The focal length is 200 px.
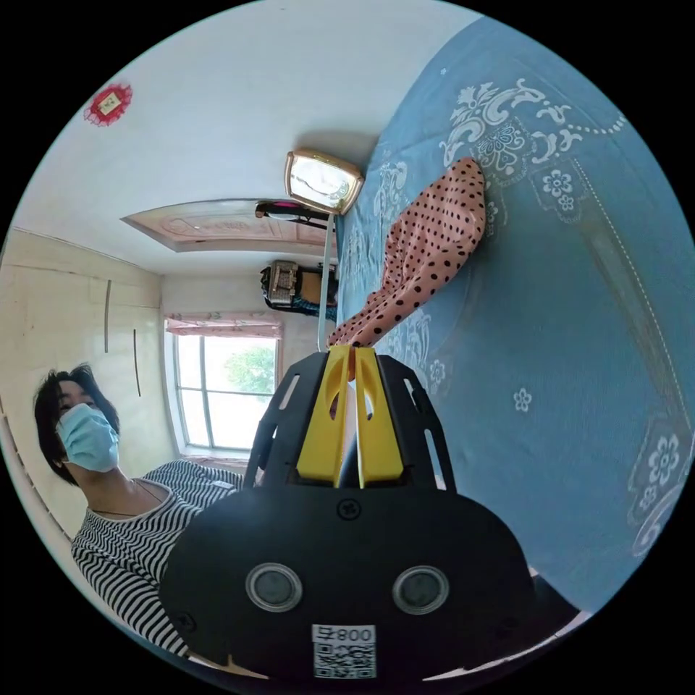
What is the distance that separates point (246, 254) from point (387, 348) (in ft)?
8.652

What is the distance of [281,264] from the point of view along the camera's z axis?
8.327ft

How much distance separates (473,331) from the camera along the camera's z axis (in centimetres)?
27.0

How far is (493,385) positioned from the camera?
229mm

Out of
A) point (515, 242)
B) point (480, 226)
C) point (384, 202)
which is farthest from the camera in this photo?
point (384, 202)

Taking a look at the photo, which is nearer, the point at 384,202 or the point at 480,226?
the point at 480,226

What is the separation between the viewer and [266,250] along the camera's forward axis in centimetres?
220.6

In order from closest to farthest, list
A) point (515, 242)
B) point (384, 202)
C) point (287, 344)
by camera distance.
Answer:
point (515, 242) → point (384, 202) → point (287, 344)

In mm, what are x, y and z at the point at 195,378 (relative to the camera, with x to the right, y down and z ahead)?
(-3317, 532, 3567)

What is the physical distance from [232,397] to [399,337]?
437.5cm

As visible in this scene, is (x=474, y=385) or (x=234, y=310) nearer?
(x=474, y=385)

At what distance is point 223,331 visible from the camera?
3.305 meters

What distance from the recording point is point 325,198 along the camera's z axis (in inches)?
40.30

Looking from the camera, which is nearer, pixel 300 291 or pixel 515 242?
pixel 515 242

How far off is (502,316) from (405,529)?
0.272 m

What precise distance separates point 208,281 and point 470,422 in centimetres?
419.8

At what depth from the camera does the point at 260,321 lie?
3390 mm

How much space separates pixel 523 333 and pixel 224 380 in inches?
179.96

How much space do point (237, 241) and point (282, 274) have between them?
0.746 meters

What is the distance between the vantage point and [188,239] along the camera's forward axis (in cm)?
177.0

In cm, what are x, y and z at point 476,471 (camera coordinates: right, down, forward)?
(18.0, 16.9, 22.7)

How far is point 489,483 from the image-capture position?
200 millimetres

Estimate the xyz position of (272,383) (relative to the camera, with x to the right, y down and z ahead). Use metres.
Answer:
(-1.595, 0.607, 3.912)
